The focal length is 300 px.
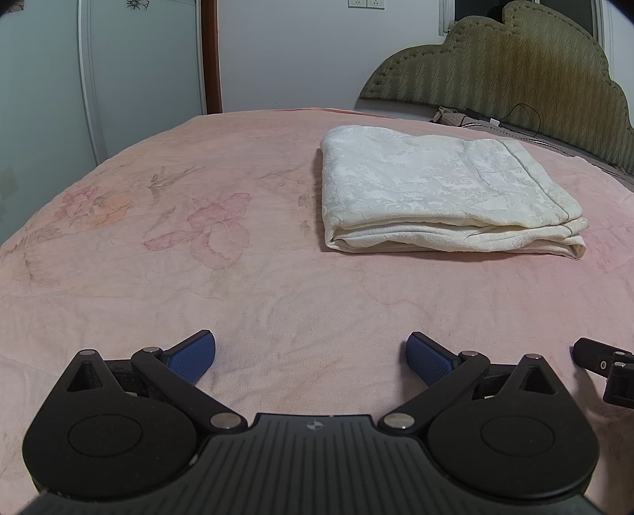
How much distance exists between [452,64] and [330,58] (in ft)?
1.928

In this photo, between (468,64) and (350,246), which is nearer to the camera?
(350,246)

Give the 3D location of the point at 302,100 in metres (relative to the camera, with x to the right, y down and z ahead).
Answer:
(-0.073, -0.815, 1.297)

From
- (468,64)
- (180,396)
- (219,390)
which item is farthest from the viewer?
(468,64)

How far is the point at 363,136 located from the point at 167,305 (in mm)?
274

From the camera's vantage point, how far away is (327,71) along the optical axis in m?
1.187

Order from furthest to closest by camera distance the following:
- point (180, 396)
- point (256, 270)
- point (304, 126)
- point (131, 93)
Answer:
point (131, 93)
point (304, 126)
point (256, 270)
point (180, 396)

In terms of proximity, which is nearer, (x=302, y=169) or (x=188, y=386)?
(x=188, y=386)

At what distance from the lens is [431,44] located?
1015 millimetres

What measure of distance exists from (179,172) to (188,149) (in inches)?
4.32

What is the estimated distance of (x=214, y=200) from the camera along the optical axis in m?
0.252

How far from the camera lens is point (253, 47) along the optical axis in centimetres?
113.0

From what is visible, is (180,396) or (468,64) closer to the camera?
(180,396)

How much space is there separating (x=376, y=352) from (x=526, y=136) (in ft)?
4.846

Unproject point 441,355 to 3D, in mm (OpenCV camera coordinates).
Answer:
(48, 35, 101)

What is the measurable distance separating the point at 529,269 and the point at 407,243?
10.9 cm

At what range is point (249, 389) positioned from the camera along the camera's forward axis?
0.121 metres

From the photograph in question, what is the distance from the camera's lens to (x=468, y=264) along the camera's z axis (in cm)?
19.1

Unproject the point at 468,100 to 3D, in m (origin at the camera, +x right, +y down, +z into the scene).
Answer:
(0.733, -0.794, 1.114)

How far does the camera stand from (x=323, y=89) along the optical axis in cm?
124.5

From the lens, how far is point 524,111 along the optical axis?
1.052m

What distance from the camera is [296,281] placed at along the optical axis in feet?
0.579

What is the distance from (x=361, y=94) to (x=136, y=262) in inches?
53.87
